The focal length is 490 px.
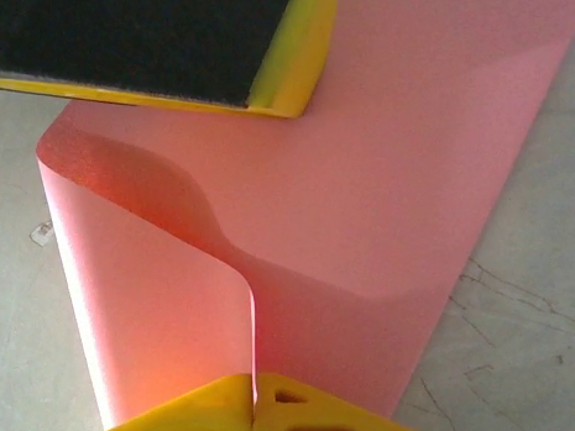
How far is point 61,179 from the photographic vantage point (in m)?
0.115

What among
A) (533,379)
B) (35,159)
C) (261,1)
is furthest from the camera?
(35,159)

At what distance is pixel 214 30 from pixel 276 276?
2.11 inches

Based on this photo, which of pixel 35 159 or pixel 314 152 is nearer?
pixel 314 152

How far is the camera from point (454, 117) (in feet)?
0.319

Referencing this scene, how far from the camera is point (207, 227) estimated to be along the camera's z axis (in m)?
0.105

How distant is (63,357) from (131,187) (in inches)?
1.79

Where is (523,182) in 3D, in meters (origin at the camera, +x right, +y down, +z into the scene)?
(0.045, -0.006, 0.097)

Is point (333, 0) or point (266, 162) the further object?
point (266, 162)

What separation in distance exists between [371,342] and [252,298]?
0.083ft

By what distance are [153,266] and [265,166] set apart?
0.110 ft

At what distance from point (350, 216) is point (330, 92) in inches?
1.04

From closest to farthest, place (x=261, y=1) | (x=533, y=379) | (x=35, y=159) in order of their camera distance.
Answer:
(x=261, y=1) → (x=533, y=379) → (x=35, y=159)

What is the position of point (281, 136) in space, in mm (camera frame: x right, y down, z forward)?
(-1, -17, 103)

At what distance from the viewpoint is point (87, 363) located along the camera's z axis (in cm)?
11.2

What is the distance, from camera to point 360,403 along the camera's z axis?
9.6cm

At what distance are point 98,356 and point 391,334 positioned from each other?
66mm

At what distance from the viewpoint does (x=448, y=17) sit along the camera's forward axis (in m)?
0.099

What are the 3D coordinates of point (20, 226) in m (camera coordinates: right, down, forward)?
(-0.070, 0.003, 0.121)

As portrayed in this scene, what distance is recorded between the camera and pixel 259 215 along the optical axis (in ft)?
0.336

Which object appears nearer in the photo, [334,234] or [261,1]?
[261,1]

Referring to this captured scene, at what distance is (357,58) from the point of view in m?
0.102

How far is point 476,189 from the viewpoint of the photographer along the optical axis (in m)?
0.097
